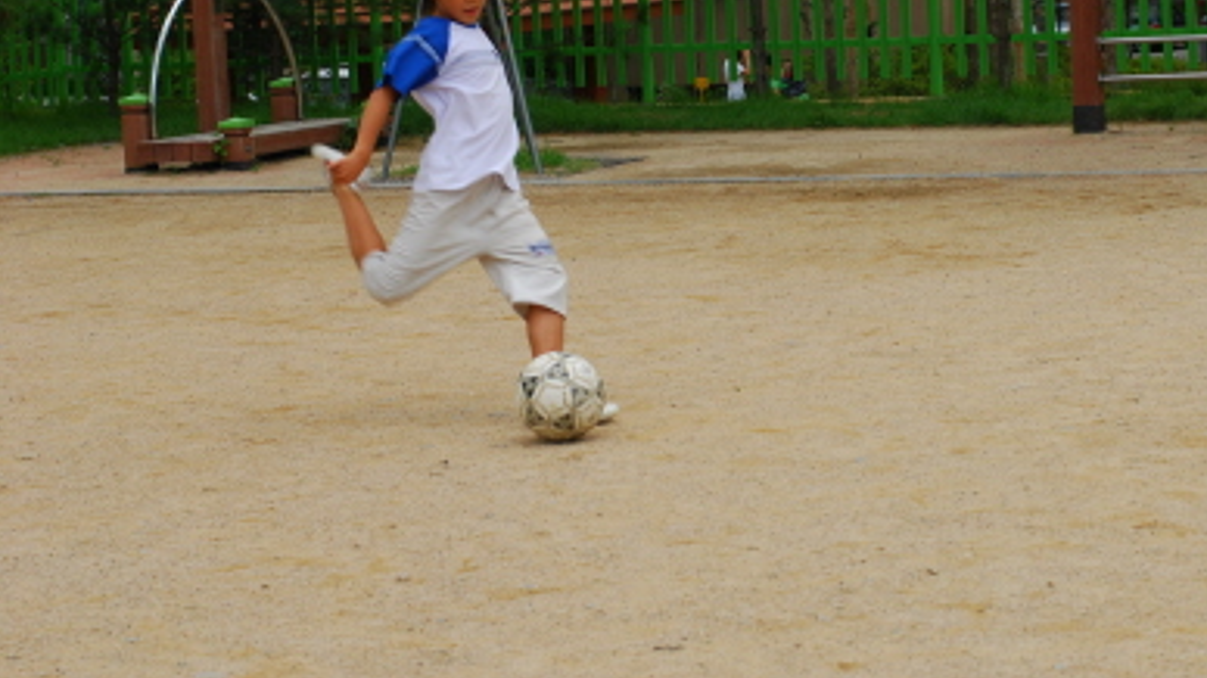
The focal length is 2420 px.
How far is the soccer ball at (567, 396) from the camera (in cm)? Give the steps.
Edges: (562, 351), (562, 441)
Actual size ≈ 22.6 cm
Size in the image = 441 − 351 = 90 px
Distance = focal length × actual size ÷ size in the image = 2420 × 22.6 ÷ 90 = 607.7 cm
